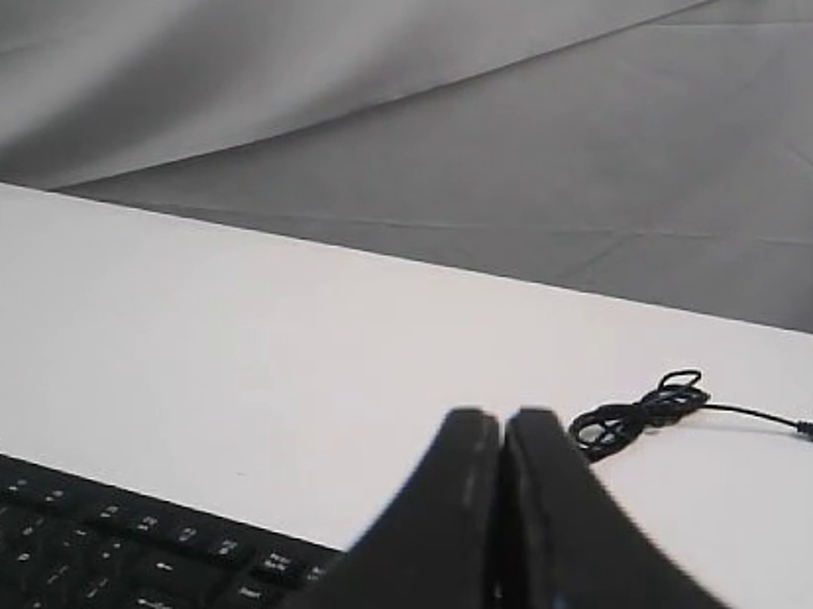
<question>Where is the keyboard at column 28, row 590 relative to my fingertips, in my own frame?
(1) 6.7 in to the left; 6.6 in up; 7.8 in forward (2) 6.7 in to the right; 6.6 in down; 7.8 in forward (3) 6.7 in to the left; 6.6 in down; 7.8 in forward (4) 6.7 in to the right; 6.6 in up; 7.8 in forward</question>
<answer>3</answer>
